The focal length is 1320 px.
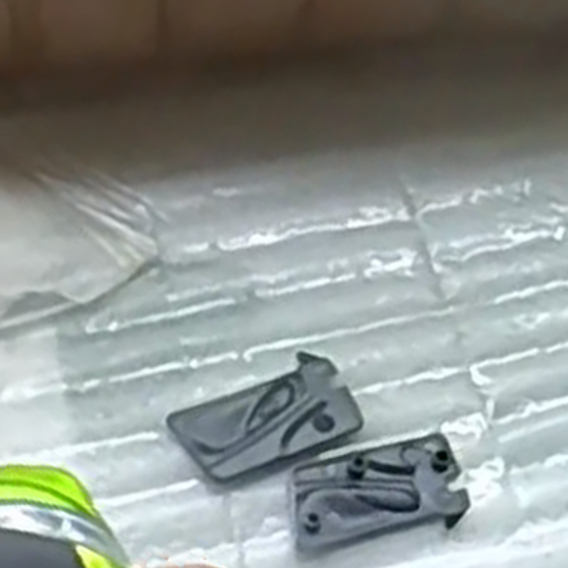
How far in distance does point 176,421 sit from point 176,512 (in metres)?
0.018

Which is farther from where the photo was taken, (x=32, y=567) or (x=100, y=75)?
(x=100, y=75)

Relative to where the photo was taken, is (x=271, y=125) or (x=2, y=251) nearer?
(x=2, y=251)

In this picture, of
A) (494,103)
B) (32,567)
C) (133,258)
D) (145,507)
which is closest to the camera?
(32,567)

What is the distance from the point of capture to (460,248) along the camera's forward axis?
27.5 cm

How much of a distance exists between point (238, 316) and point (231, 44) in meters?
0.059

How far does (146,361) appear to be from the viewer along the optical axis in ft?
0.841

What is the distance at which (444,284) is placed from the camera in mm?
272

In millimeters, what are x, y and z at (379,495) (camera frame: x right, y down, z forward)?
(18, 40, 247)

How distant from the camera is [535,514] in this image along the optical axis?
0.823 ft

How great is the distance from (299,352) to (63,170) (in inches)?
2.49

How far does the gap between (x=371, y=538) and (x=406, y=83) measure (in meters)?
0.104

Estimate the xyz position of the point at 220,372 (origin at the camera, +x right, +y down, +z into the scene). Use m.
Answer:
(-0.012, 0.017, 0.255)

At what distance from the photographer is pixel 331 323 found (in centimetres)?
26.4

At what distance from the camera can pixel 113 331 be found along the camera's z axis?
25.9cm

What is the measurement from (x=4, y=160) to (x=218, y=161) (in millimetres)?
45

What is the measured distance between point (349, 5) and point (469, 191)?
4.6 cm

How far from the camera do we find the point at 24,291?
0.257m

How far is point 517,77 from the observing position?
30.0 cm

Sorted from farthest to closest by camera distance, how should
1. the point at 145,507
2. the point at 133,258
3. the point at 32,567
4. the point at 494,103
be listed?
the point at 494,103 > the point at 133,258 > the point at 145,507 > the point at 32,567

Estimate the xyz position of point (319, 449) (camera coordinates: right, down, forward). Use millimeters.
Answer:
(7, 31, 249)

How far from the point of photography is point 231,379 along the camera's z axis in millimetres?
255
